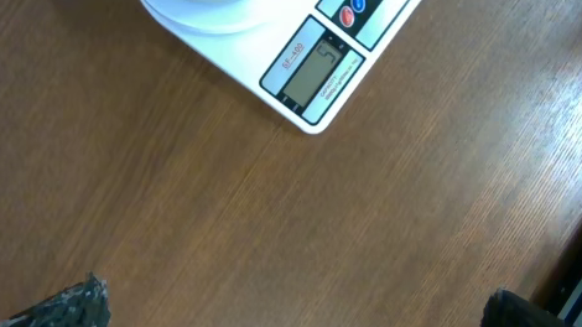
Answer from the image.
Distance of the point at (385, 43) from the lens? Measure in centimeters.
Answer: 31.3cm
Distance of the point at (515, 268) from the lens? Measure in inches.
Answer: 12.5in
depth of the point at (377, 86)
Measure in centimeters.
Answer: 32.7cm
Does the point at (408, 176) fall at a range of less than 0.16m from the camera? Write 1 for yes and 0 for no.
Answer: 0
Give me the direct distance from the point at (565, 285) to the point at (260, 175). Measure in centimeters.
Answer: 25.7cm
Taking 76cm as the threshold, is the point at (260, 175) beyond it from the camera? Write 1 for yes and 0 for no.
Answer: 0
